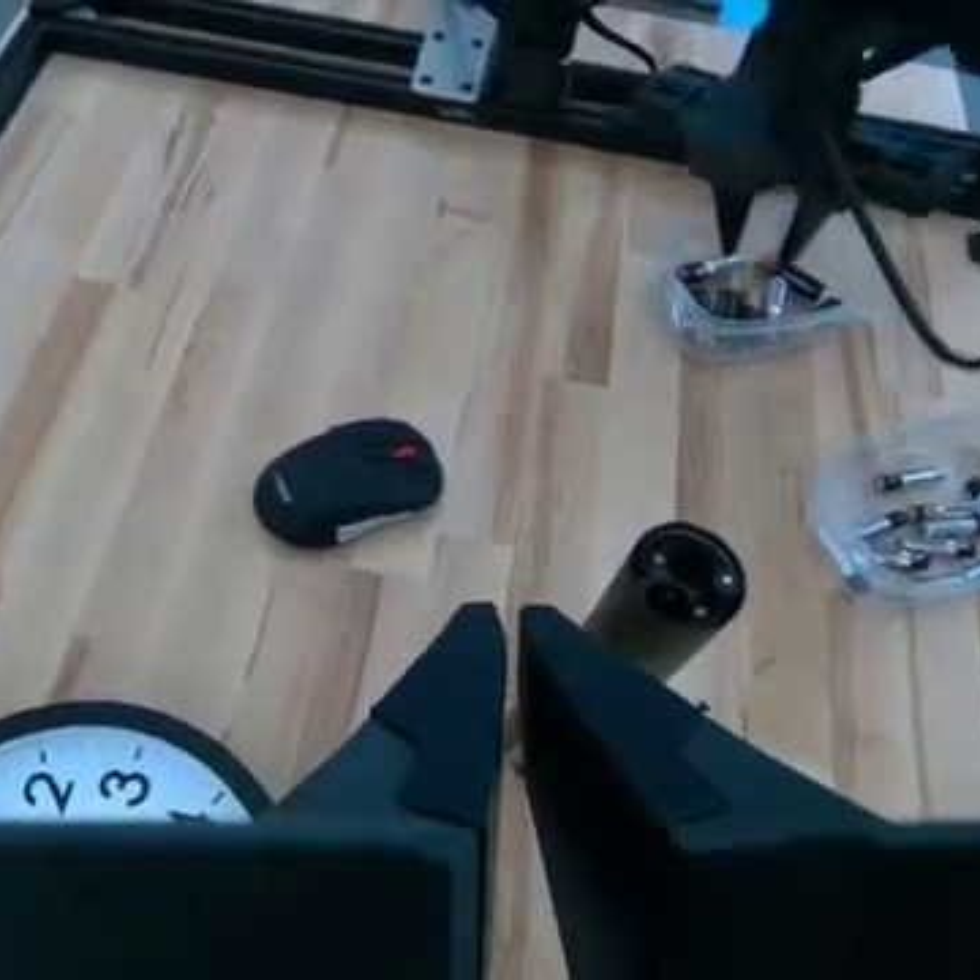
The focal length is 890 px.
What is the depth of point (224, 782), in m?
0.401
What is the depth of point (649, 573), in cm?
28.5
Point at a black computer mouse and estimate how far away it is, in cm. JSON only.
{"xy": [357, 477], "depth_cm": 49.4}
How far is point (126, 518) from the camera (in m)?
0.505
